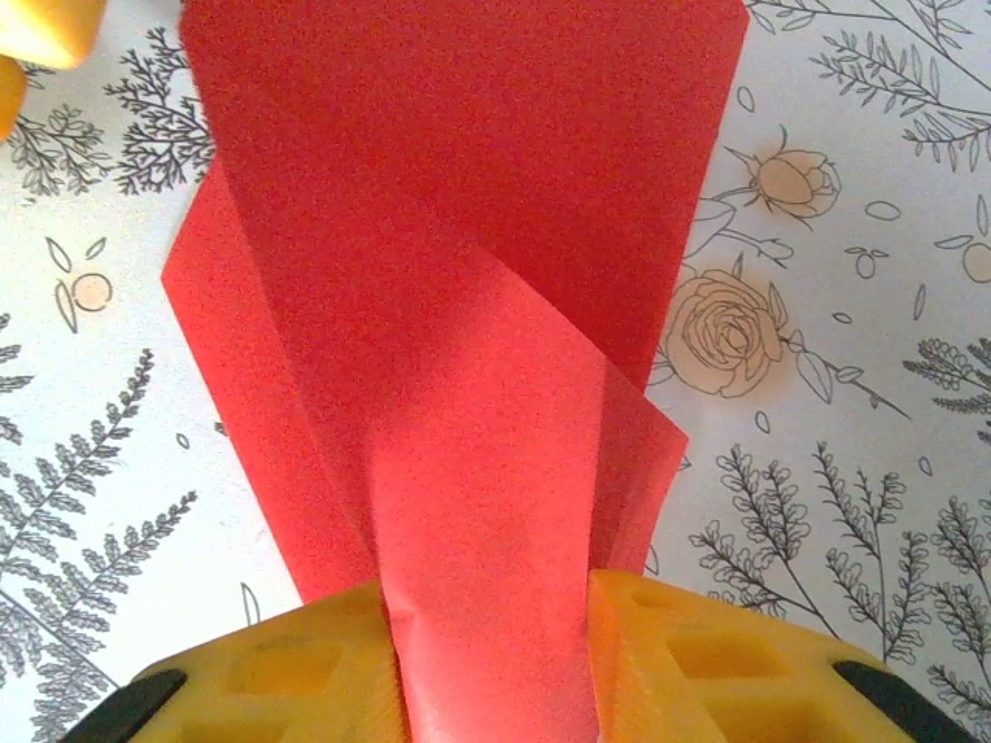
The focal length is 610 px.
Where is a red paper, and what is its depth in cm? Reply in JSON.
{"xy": [449, 205], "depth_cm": 10.7}
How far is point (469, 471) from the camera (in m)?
0.09
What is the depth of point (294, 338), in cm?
9.9
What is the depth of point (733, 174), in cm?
13.2
